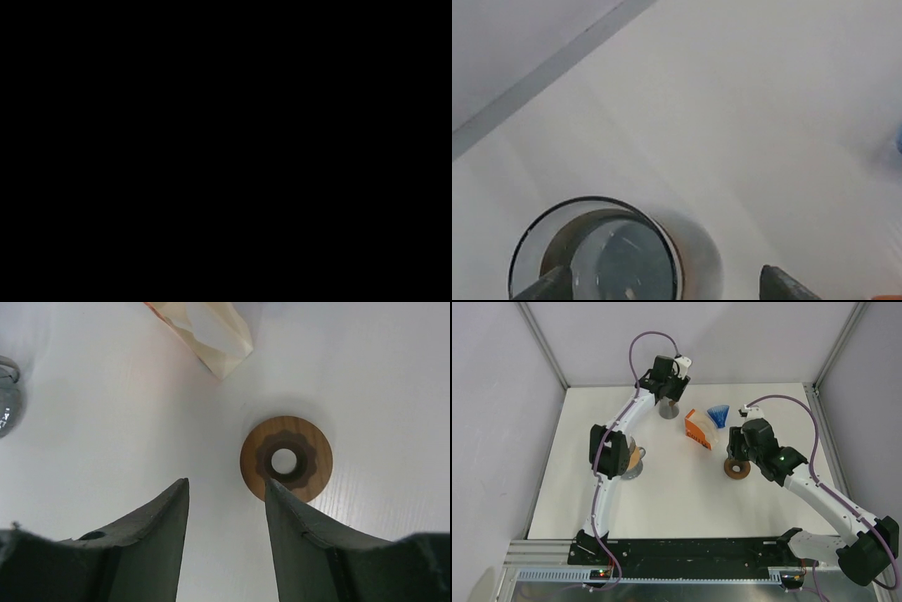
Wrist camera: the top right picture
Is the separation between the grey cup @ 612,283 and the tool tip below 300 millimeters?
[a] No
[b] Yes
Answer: b
